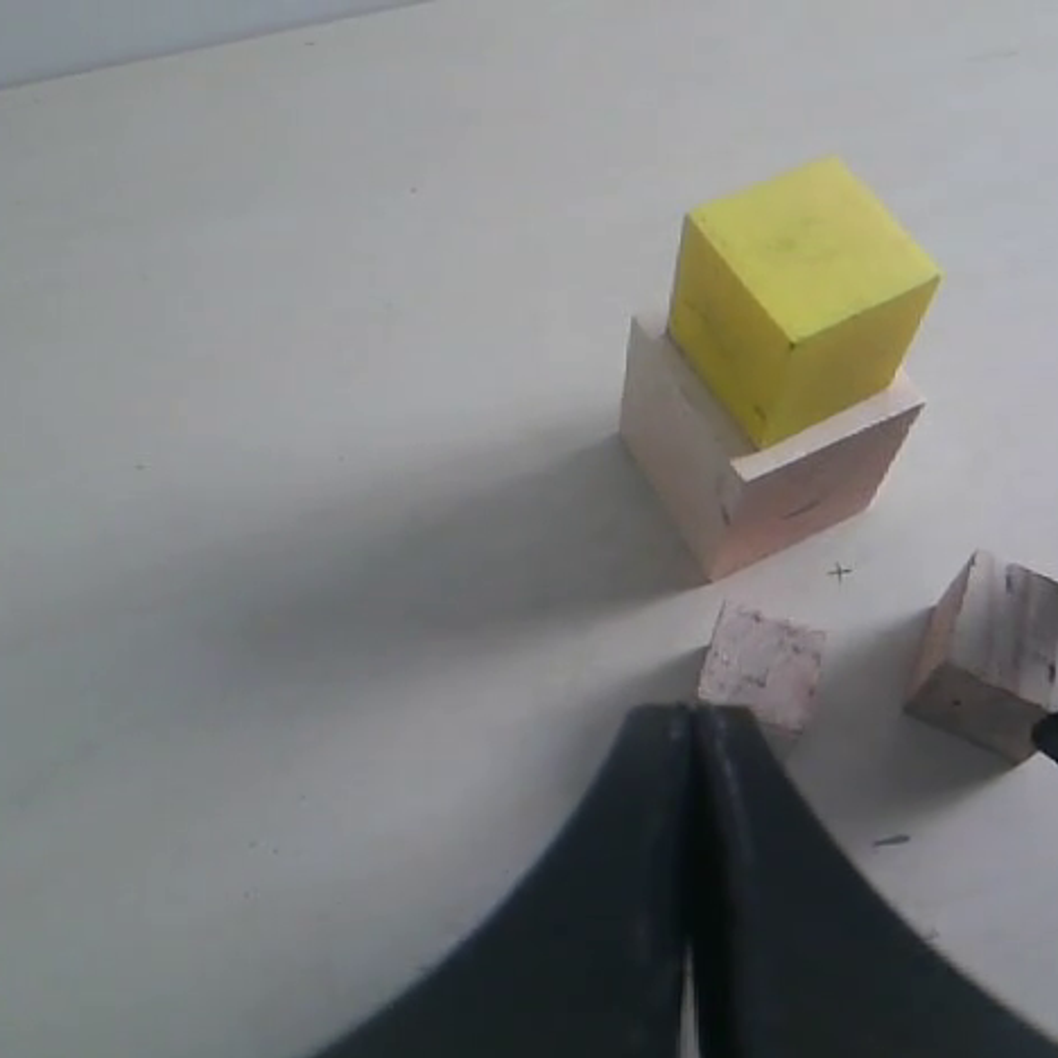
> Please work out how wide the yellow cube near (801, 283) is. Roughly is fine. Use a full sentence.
A gripper closing on the yellow cube near (801, 283) needs an opening of about 82mm.
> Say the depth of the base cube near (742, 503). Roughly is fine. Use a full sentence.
The range from the camera to the base cube near (742, 503) is 389mm.
